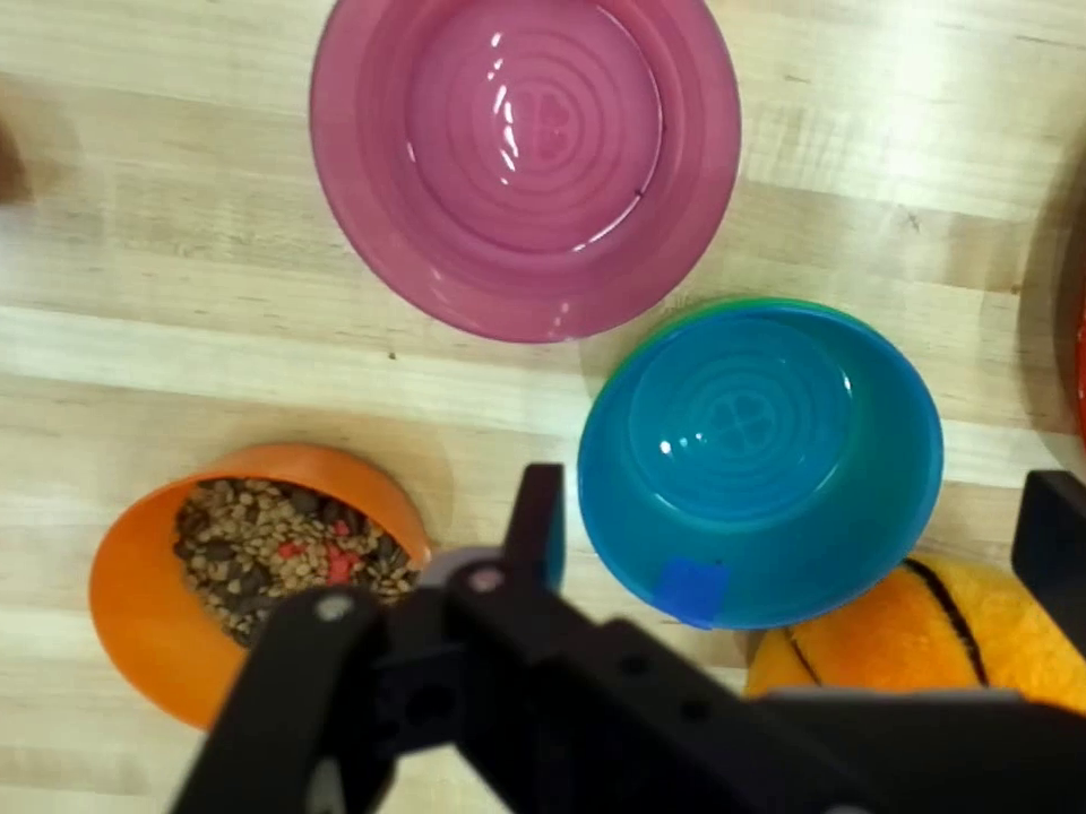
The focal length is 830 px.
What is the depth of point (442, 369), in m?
0.31
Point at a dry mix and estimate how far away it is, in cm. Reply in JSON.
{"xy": [275, 540], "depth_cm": 32.2}
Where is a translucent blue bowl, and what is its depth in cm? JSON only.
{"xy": [763, 436], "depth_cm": 31.7}
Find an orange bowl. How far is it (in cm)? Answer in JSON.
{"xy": [174, 657], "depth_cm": 32.4}
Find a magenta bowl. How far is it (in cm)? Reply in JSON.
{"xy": [527, 122], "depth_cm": 27.3}
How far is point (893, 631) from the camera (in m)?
0.30
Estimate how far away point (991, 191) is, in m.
0.29
